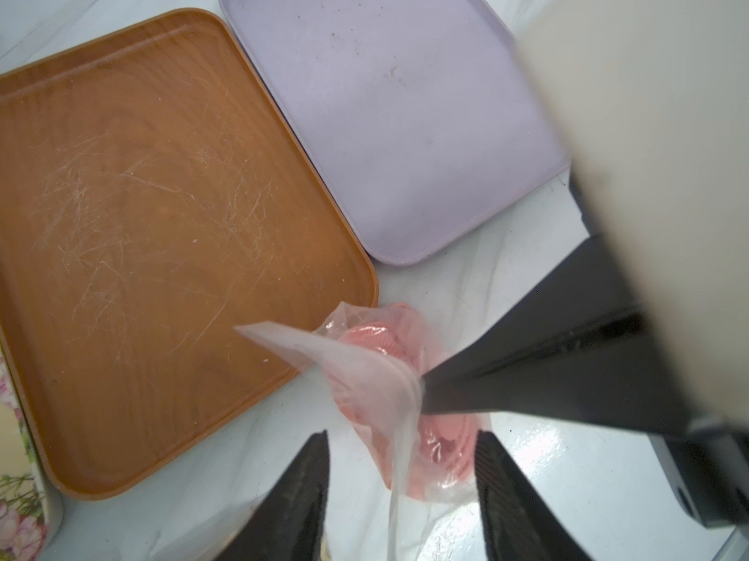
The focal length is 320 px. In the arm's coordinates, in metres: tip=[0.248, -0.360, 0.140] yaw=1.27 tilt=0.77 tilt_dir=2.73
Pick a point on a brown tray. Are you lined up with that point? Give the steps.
Brown tray: at (154, 219)
Spot straight below the gripper: (386, 410)
Gap right in the image ≈ -0.174 m
Gap up in the image ≈ 0.127 m
Image right, in the arm's axes = (cos(yaw), sin(yaw)) = (cos(1.27), sin(1.27)) = (0.296, 0.955)
Image up, in the arm's axes = (-sin(yaw), cos(yaw)) = (-0.955, 0.296)
Move = gap right × image right + gap up × image up = -0.174 × (0.296, 0.955) + 0.127 × (-0.955, 0.296) = (-0.173, -0.129) m
Goal = tip + move = (0.248, -0.360) + (-0.173, -0.129) = (0.075, -0.489) m
Distance to move = √((-0.173)² + (-0.129)²) = 0.216 m
Lined up (within 0.02 m)? 0.216 ≥ 0.02, so no
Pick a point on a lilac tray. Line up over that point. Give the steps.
Lilac tray: at (397, 122)
Spot straight below the gripper: (386, 410)
Gap right in the image ≈ 0.007 m
Gap up in the image ≈ 0.216 m
Image right, in the arm's axes = (cos(yaw), sin(yaw)) = (cos(1.27), sin(1.27)) = (0.296, 0.955)
Image up, in the arm's axes = (-sin(yaw), cos(yaw)) = (-0.955, 0.296)
Move = gap right × image right + gap up × image up = 0.007 × (0.296, 0.955) + 0.216 × (-0.955, 0.296) = (-0.204, 0.071) m
Goal = tip + move = (0.248, -0.360) + (-0.204, 0.071) = (0.044, -0.289) m
Distance to move = √((-0.204)² + 0.071²) = 0.216 m
Lined up to begin with (within 0.02 m)? 0.216 ≥ 0.02, so no
